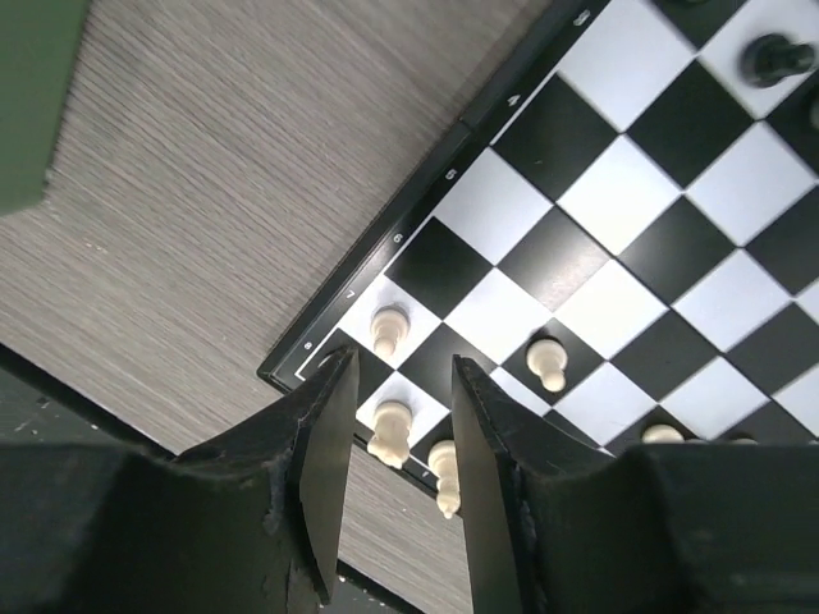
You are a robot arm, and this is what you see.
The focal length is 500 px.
Q1. A shout from the camera bounces off each object. Which of the white pawn at <442, 461> or the black pawn at <772, 58> sends its echo back slower?
A1. The white pawn.

Q2. Which way should the camera pan to push the black pawn at <772, 58> out of the frame as quickly as possible: left or right?
A2. Left.

Q3. If the camera's view of one object were obstructed by the other after lining them up, which would be getting obstructed, the white pawn at <442, 461> or the black pawn at <772, 58>?
A3. The white pawn.

